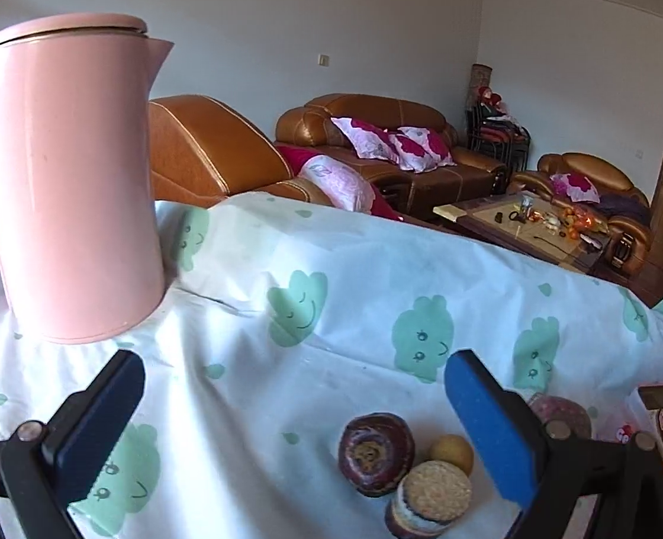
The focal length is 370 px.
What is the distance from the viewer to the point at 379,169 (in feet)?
6.81

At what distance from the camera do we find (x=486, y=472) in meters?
0.17

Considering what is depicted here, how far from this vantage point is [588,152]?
3.17m

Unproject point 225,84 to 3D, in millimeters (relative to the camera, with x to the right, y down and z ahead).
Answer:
(-675, -1205, 2075)

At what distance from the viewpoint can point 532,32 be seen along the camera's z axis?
124.53 inches

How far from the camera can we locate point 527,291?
0.826 ft

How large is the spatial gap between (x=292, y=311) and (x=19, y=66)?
24.8 centimetres

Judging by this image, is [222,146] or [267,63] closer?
[222,146]

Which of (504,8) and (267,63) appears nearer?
(267,63)

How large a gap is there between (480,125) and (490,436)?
4228mm

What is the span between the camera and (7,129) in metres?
0.14

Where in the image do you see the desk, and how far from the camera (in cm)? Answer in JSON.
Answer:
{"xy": [245, 337], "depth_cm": 22.8}

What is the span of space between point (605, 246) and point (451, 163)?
5.382 feet

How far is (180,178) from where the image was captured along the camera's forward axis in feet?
3.55

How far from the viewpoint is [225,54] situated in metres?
1.97

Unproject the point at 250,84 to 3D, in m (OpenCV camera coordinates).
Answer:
(-0.532, -1.256, 2.188)

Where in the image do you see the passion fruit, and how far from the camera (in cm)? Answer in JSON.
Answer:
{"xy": [376, 454], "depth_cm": 15.6}

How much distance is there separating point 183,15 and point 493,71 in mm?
3708

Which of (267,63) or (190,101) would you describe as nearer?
(190,101)
